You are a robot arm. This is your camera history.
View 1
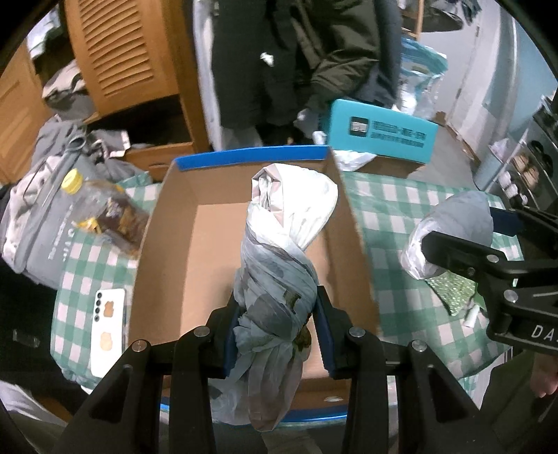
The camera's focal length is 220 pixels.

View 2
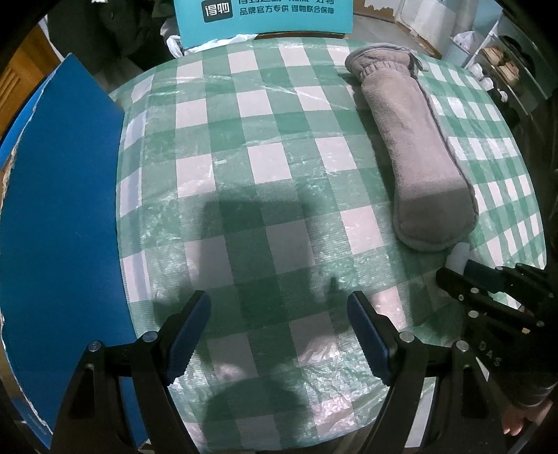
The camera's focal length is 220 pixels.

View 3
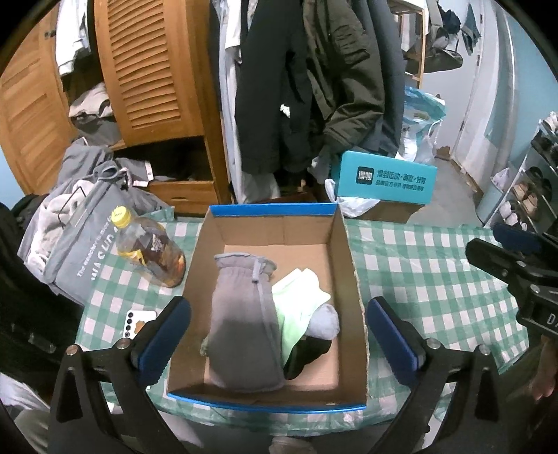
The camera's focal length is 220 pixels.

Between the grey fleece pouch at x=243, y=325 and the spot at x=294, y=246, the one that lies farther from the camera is the spot at x=294, y=246.
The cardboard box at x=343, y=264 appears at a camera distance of 12.3 in.
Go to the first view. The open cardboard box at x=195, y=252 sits 12.6 in from the camera.
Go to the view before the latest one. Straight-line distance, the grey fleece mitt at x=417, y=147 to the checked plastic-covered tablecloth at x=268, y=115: 5.2 in.
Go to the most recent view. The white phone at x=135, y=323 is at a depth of 12.8 in.
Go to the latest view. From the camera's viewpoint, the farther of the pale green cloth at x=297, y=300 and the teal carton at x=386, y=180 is the teal carton.
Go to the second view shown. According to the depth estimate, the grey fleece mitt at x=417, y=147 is 5.3 in from the camera.
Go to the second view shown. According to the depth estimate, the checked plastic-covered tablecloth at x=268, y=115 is 6.8 in from the camera.
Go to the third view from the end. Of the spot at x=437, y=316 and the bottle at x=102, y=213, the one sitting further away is the spot at x=437, y=316.
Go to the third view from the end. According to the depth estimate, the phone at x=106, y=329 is 9.5 in from the camera.
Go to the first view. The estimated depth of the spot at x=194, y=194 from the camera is 13.5 in.
